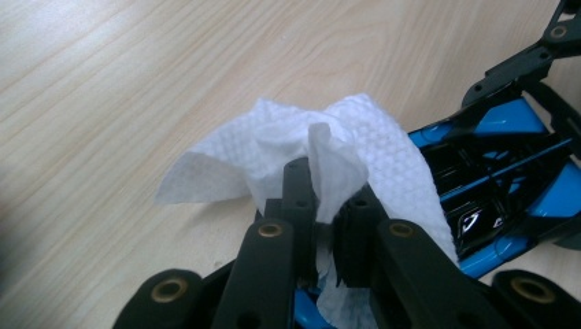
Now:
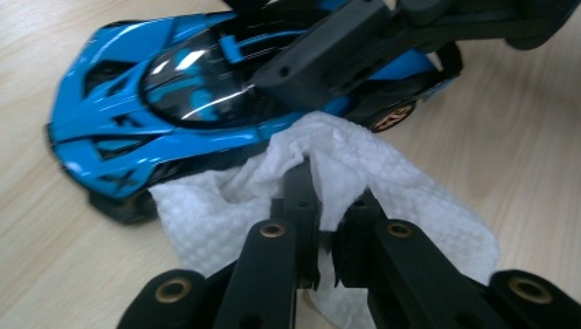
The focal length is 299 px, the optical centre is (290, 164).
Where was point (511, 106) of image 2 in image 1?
out of view
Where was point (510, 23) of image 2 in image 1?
moved
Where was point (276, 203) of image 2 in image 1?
on the gripper
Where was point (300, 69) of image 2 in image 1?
moved
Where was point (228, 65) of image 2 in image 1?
moved
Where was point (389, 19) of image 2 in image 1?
moved
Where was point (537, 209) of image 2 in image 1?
out of view
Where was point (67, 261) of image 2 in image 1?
out of view
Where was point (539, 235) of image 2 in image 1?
out of view
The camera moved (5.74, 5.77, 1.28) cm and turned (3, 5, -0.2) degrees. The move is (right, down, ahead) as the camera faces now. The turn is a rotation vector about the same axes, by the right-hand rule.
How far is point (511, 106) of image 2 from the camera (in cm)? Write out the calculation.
Match in image 1: out of view, so can't triangulate
Depth ≈ 15.7 cm
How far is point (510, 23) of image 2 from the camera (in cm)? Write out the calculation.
Match in image 1: it moved, so can't triangulate
Depth ≈ 6.5 cm
